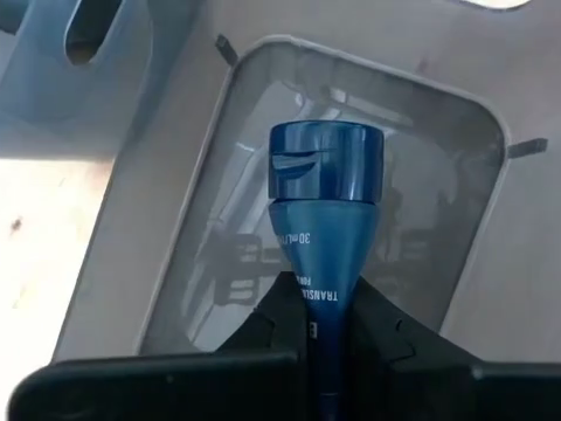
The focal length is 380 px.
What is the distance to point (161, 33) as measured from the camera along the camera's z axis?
0.164 m

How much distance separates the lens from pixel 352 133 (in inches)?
3.38

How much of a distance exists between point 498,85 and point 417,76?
0.034 meters

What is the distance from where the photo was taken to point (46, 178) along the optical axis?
18.2 centimetres

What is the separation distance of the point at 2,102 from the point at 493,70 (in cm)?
17.9

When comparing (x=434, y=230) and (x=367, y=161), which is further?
(x=434, y=230)

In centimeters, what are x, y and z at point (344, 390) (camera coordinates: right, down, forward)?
(1.4, 3.9, 8.1)

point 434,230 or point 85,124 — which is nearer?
point 85,124

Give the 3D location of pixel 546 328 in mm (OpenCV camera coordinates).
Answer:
(116, 51, 161)

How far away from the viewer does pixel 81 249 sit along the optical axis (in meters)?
0.181

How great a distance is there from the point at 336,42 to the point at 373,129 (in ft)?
0.314

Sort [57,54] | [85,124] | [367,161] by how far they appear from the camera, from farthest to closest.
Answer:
1. [85,124]
2. [57,54]
3. [367,161]

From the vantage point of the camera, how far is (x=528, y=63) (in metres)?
0.159

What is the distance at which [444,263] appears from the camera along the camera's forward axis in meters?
0.164

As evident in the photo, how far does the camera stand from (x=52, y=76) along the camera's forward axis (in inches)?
4.32

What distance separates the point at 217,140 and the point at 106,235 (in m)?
0.069

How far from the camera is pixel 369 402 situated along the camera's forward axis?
0.067 meters

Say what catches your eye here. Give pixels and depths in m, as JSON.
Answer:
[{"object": "blue tube", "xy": [324, 222], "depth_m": 0.084}]
